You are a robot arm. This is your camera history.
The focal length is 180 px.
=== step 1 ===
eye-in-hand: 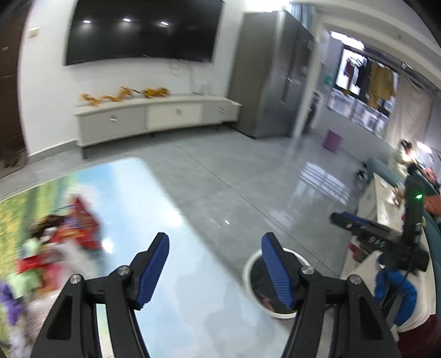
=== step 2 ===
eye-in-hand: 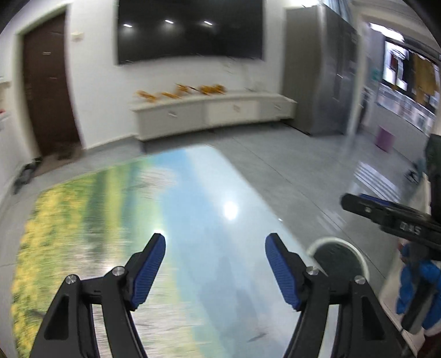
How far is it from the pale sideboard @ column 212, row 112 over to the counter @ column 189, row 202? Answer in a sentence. As the crow flies, the pale sideboard @ column 212, row 112 to the counter @ column 189, row 202 is 142.9 cm.
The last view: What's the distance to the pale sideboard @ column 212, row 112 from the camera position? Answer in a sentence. The camera is separated from the pale sideboard @ column 212, row 112 by 159.7 cm.
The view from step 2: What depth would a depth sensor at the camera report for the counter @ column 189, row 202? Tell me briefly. The counter @ column 189, row 202 sits 33.4 cm from the camera.
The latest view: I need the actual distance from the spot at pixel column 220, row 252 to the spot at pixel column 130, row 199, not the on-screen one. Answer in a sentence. The spot at pixel column 130, row 199 lies at a distance from the spot at pixel column 220, row 252 of about 21.9 cm.
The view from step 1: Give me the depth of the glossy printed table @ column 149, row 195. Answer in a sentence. Measured from the camera, the glossy printed table @ column 149, row 195 is 34.8 cm away.
